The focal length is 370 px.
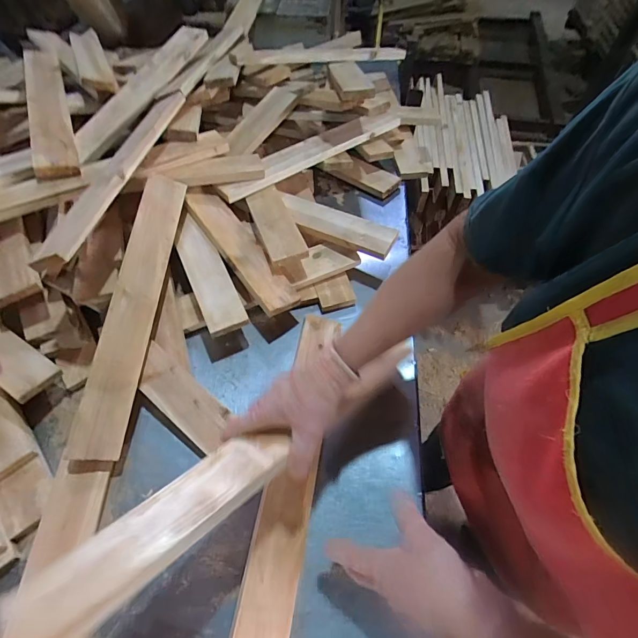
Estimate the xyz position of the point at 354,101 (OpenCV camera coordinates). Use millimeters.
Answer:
(77, -480, 826)

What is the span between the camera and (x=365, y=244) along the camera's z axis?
72.9cm

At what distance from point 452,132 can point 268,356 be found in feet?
3.474

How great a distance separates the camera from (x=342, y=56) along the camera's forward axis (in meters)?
1.077

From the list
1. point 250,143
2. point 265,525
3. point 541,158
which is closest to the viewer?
point 541,158

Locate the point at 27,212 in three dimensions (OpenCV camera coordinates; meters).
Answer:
(-0.517, -0.190, 0.664)

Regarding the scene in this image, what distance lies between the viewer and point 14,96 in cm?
82.8

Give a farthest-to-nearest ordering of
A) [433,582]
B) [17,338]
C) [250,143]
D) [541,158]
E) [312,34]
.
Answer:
[312,34] > [250,143] > [17,338] > [433,582] > [541,158]

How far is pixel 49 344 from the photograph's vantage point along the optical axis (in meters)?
0.652

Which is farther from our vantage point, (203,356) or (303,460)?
(203,356)

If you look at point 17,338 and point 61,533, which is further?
point 17,338

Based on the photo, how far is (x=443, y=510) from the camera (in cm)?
120.8

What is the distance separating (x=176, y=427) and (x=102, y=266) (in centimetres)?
30.3

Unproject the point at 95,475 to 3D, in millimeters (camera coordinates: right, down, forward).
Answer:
(-333, 233, 557)

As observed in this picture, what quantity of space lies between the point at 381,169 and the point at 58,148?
0.692 metres

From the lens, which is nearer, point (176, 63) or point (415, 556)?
point (415, 556)

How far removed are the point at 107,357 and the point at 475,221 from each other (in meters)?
0.550

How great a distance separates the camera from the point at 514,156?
140.5 centimetres

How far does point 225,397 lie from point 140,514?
28.4 cm

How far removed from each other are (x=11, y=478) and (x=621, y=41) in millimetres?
2013

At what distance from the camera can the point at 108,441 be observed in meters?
0.551

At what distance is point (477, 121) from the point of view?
4.292 feet

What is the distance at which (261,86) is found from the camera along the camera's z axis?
0.999 metres
